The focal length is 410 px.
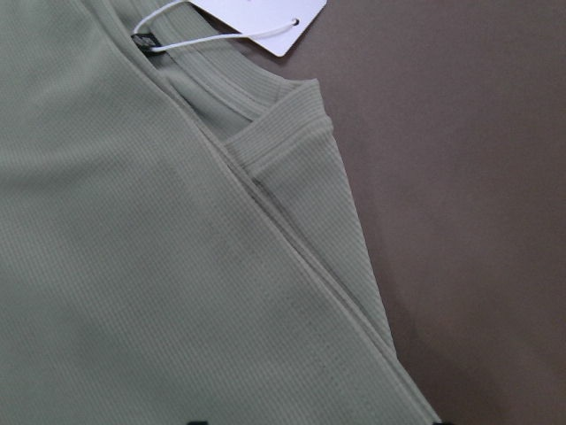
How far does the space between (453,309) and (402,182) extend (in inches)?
2.23

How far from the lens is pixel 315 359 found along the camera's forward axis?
16.8cm

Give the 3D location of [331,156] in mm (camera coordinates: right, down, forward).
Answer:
(21, -25, 185)

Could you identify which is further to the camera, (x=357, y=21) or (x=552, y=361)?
(x=357, y=21)

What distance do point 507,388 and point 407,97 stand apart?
0.127 m

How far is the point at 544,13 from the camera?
0.606 ft

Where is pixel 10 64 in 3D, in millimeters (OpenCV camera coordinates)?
(-149, -80, 221)

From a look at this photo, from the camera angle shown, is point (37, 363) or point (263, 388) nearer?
point (263, 388)

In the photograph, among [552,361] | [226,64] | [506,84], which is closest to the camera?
[552,361]

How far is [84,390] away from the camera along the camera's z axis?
18.4 centimetres

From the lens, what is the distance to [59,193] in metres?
0.204

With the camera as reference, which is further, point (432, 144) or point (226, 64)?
point (226, 64)

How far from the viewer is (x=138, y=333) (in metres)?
0.181

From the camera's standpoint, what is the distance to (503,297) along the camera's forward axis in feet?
0.542

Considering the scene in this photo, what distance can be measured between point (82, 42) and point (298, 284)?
0.166 metres

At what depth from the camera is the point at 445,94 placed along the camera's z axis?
7.25 inches

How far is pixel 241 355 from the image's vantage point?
0.173m

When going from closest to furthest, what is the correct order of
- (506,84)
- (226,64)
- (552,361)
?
(552,361)
(506,84)
(226,64)

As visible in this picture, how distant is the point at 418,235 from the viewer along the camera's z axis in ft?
0.572

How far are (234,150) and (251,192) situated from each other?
0.023 m

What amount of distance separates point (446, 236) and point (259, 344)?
0.298 feet

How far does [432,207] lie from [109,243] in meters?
0.149

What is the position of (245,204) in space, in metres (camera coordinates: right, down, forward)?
(-0.018, -0.003, 0.187)
